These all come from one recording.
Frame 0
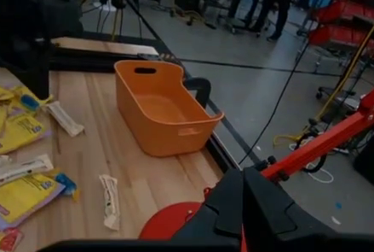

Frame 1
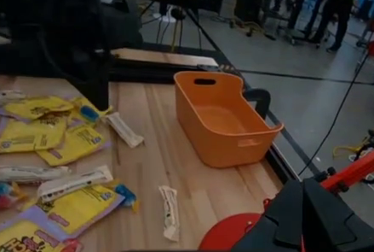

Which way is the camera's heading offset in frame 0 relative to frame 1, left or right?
right
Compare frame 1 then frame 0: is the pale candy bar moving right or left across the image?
left
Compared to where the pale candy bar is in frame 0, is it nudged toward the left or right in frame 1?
right
